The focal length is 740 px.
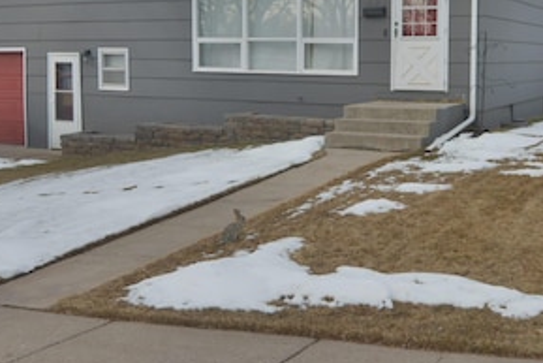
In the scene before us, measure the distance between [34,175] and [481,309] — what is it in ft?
28.4

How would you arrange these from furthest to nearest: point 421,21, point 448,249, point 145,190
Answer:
point 421,21
point 145,190
point 448,249

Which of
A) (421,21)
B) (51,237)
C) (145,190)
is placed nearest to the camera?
(51,237)

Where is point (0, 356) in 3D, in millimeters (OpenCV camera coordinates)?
(-1464, 942, 4336)

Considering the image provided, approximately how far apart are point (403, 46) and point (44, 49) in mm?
8138

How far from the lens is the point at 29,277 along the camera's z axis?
6.00 metres

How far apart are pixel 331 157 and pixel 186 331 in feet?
18.5

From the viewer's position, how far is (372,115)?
34.6 ft

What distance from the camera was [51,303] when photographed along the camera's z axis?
207 inches

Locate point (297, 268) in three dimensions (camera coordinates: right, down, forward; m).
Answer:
(0.20, 0.61, 5.41)

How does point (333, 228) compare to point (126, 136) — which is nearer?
point (333, 228)

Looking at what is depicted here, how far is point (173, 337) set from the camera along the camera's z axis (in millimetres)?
4412

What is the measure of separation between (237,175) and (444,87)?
3.94 meters

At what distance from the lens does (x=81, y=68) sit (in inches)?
606

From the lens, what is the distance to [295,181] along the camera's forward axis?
8.55 metres

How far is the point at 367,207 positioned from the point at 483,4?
5.38 meters

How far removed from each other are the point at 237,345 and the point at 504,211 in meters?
3.41

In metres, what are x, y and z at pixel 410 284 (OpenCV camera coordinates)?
(0.91, 0.67, 4.82)

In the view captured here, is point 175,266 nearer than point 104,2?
Yes

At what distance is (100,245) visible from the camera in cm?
673

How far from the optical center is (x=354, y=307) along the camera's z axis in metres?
4.58

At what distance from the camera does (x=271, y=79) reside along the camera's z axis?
41.7 feet

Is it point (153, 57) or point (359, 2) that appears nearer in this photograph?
point (359, 2)
